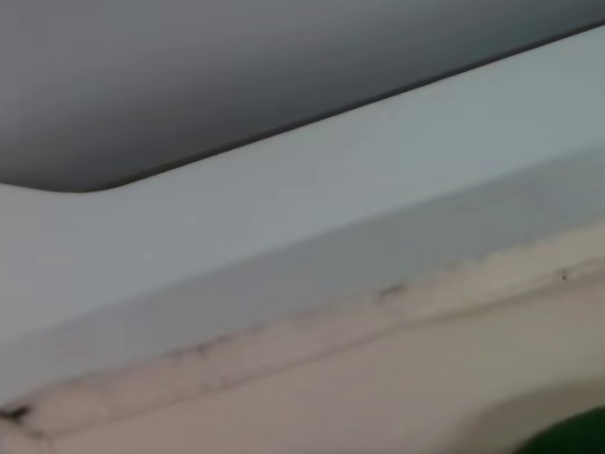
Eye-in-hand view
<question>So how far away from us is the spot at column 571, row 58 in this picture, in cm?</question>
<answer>About 32.2 cm from the camera.</answer>
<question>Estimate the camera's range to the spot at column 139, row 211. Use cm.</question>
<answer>I'd say 28.0 cm.</answer>
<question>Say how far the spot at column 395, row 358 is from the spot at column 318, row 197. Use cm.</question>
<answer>It comes to 10.6 cm.</answer>
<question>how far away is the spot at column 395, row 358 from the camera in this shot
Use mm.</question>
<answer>Roughly 192 mm.</answer>
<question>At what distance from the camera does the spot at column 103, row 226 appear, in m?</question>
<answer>Roughly 0.277 m from the viewpoint.</answer>
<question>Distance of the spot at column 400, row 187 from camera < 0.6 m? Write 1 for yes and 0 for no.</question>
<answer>1</answer>
